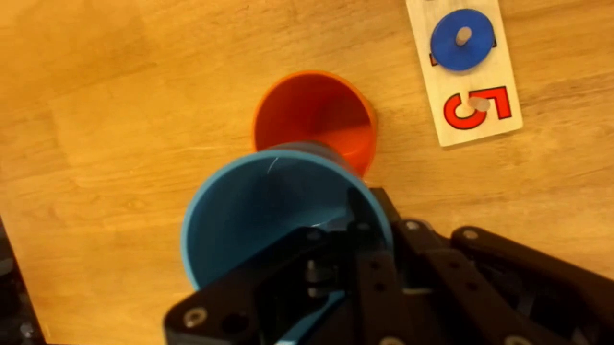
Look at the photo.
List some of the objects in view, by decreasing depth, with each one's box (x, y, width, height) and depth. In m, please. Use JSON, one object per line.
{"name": "orange cup", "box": [253, 70, 123, 107], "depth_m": 0.279}
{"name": "blue disc", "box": [431, 9, 64, 62], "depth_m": 0.231}
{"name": "wooden number board", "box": [406, 0, 117, 146], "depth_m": 0.227}

